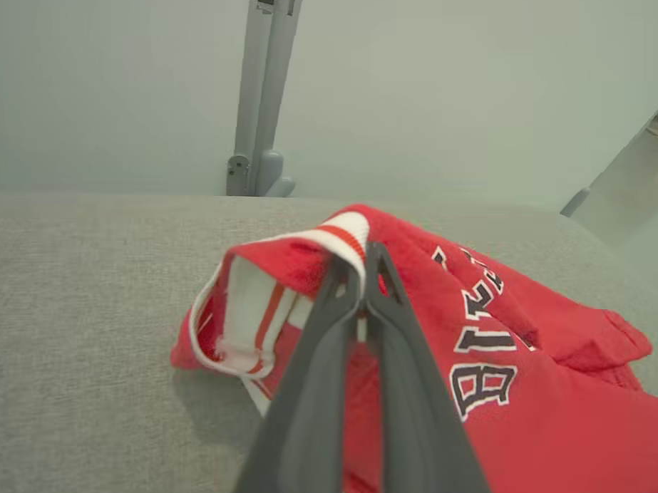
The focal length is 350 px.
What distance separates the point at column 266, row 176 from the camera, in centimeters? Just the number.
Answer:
66.9
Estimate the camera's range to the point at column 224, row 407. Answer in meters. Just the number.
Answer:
0.206
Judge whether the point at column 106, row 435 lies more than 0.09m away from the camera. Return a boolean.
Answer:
True
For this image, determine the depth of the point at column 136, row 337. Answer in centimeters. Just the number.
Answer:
22.2
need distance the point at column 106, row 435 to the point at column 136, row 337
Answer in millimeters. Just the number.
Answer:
57
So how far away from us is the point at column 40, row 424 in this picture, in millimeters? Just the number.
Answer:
177
